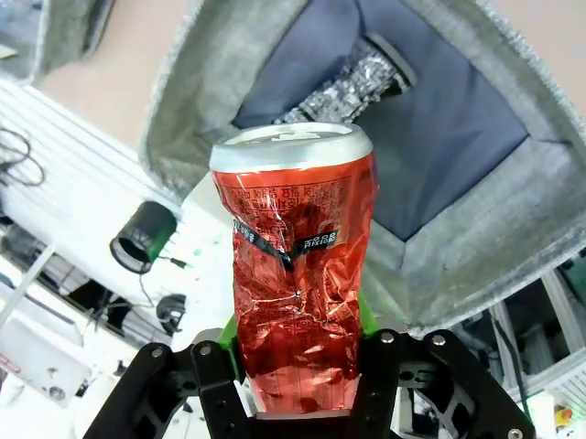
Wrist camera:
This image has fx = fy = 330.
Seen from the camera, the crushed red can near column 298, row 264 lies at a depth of 3.9 inches.
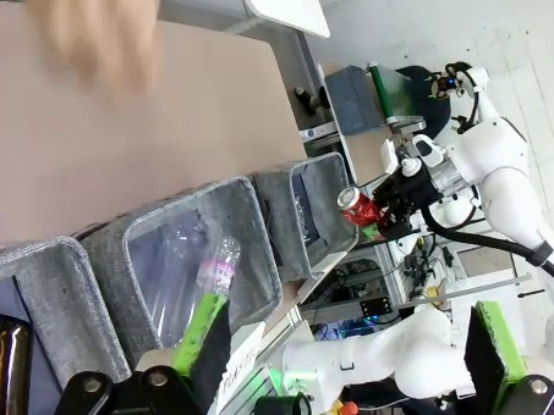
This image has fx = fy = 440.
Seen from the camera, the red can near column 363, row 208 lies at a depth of 32.7 inches.
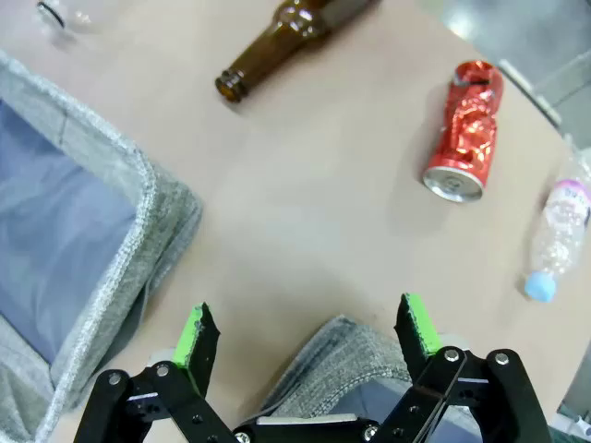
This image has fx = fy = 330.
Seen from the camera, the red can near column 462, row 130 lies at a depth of 9.4 inches.
